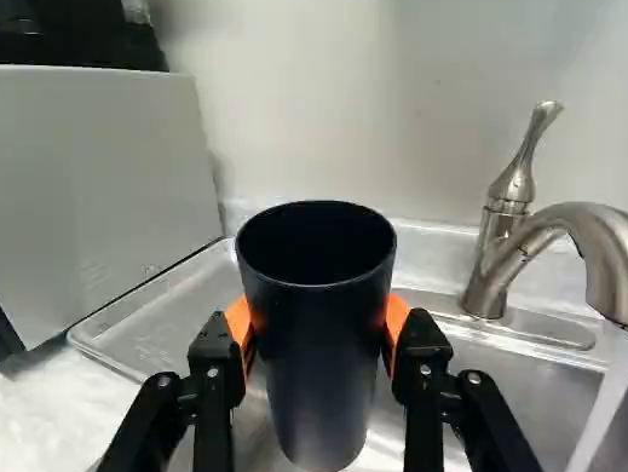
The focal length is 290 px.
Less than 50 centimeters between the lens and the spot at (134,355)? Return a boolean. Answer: true
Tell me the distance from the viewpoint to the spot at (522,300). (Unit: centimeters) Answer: 41.9 centimeters
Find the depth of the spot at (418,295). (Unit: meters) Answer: 0.435 meters
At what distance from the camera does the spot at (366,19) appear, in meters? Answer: 0.413 meters
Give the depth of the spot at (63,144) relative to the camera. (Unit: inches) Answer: 13.0 inches
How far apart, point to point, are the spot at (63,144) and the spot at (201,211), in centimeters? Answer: 23.1 centimeters
